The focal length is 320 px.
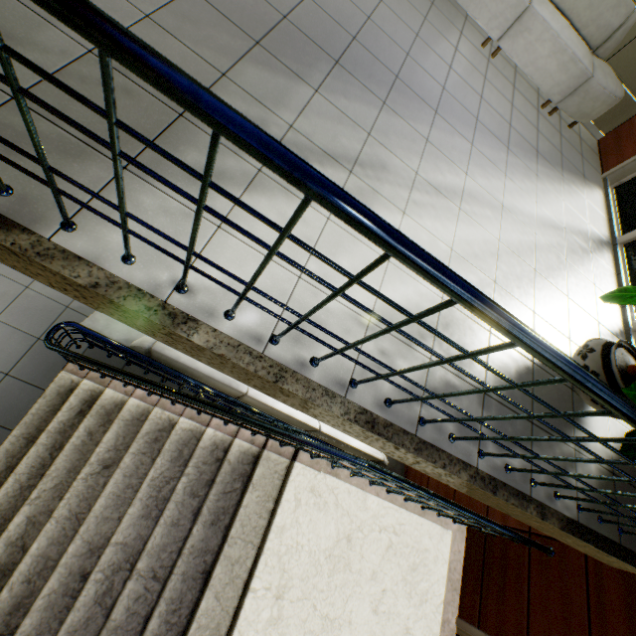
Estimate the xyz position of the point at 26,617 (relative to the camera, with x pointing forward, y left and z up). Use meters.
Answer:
(2.67, 2.45, -2.52)

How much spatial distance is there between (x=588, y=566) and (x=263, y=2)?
5.38 meters

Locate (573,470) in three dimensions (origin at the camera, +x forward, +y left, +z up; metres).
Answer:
(2.36, -1.90, -1.13)

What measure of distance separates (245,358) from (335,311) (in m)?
0.59

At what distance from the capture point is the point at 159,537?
2.95m

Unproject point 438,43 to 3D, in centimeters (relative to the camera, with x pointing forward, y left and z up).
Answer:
(365, -139, 316)

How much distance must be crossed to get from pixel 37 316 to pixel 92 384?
1.22 metres

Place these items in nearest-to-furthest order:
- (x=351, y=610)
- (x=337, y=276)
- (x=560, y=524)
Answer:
1. (x=337, y=276)
2. (x=560, y=524)
3. (x=351, y=610)

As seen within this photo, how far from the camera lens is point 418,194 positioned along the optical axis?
8.41 feet

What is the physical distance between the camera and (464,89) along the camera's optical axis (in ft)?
11.7

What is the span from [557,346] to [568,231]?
171 cm

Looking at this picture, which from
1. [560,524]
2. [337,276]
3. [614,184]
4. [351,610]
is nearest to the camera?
[337,276]

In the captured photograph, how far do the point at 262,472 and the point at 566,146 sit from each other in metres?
5.89

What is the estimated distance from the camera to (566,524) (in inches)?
84.7

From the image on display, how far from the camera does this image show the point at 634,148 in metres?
4.59

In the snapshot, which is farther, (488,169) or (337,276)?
(488,169)

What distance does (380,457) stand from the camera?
4371 millimetres

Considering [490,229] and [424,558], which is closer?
[490,229]

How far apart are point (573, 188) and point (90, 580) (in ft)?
22.3

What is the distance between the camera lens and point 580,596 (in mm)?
2734

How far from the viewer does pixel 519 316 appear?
2666mm

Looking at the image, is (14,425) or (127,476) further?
(14,425)

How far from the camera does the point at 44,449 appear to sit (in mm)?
3432
